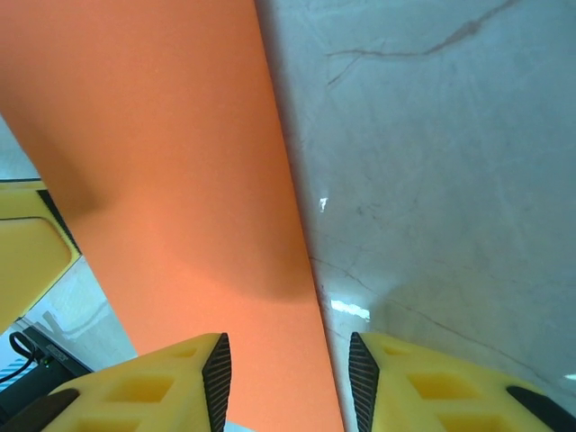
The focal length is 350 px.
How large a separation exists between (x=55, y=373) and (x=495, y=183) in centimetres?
46.7

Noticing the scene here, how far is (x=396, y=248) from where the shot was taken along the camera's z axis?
0.254 ft

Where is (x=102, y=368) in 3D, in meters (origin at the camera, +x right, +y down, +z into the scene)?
(-0.167, 0.139, 0.322)

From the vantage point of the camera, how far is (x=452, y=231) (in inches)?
2.69

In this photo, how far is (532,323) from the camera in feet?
0.22

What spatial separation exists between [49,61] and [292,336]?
10.8 cm

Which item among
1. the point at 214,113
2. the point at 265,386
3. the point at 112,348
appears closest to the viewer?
the point at 214,113

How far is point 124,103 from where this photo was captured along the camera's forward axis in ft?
0.31

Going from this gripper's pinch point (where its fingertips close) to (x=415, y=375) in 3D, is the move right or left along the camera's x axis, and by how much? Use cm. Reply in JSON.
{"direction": "right", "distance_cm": 2.4}

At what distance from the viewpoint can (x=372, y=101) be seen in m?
0.07

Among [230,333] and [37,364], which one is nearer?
[230,333]

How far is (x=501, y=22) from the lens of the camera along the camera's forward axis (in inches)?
1.95

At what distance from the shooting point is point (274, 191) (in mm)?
88

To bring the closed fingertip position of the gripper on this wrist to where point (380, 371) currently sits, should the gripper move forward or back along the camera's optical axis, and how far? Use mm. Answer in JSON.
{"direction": "back", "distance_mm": 25}

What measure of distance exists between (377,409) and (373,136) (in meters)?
0.05

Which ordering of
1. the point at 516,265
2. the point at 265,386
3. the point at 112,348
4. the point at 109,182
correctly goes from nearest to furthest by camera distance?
the point at 516,265 → the point at 109,182 → the point at 265,386 → the point at 112,348

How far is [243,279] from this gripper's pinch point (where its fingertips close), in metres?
0.03

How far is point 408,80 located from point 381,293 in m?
0.05

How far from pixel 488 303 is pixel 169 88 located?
8.6 cm

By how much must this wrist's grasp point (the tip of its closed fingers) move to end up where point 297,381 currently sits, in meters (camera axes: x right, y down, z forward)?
(0.003, 0.022, 0.031)

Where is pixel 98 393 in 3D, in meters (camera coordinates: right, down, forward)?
(-0.033, 0.031, 0.062)

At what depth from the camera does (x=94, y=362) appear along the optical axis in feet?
1.06

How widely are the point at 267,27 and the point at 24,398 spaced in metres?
0.45

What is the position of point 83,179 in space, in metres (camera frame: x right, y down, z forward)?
(-0.069, -0.013, 0.120)

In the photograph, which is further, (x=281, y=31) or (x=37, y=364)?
(x=37, y=364)

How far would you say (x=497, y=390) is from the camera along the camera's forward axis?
0.200 ft

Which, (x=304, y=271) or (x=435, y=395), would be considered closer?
(x=435, y=395)
